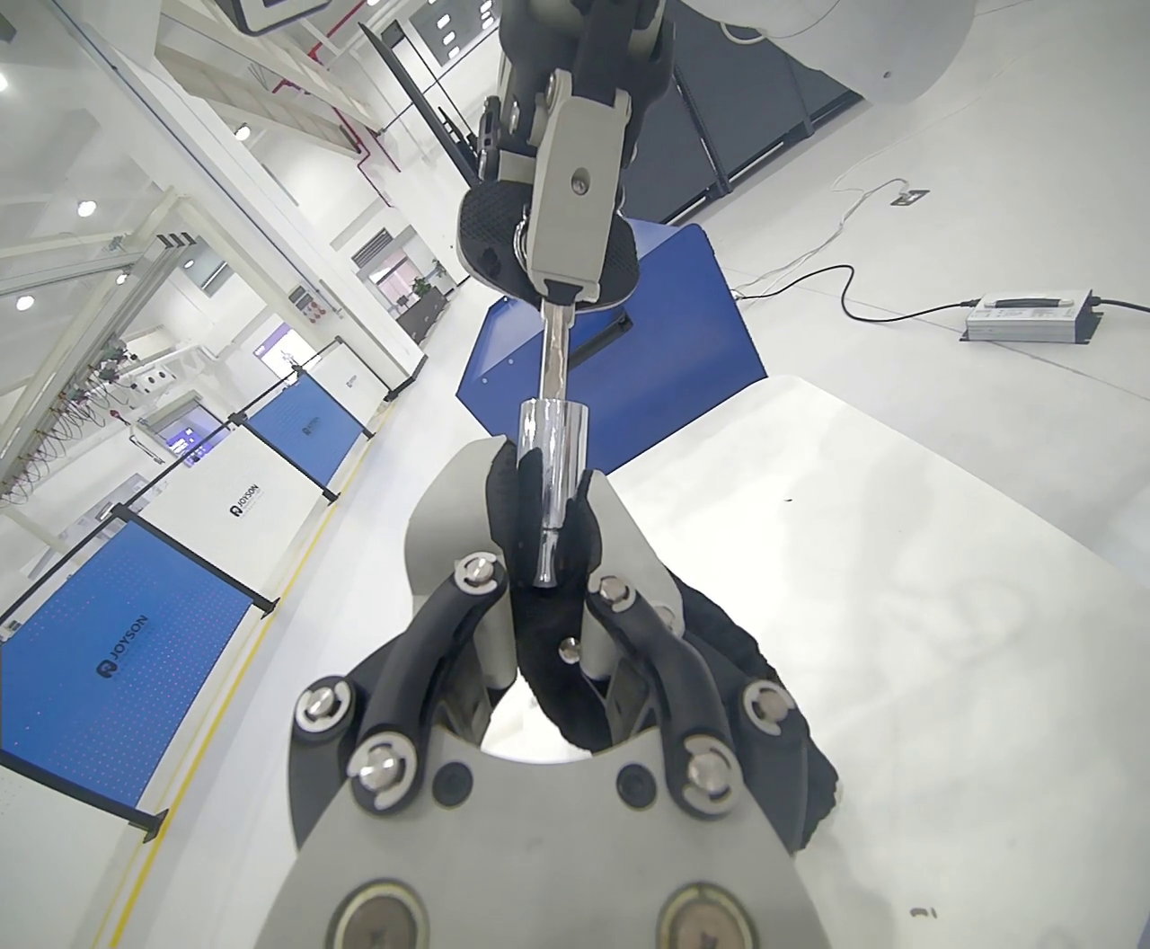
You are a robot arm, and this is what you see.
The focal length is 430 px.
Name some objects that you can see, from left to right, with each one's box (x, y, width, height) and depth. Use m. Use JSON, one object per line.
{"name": "white barrier panel", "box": [144, 428, 176, 164], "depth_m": 3.397}
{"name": "blue barrier panel", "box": [248, 374, 115, 111], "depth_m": 4.571}
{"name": "white barrier panel", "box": [306, 345, 81, 80], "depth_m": 5.590}
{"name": "blue box", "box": [457, 221, 309, 253], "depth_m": 0.618}
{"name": "black cloth", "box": [509, 455, 329, 391], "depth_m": 0.109}

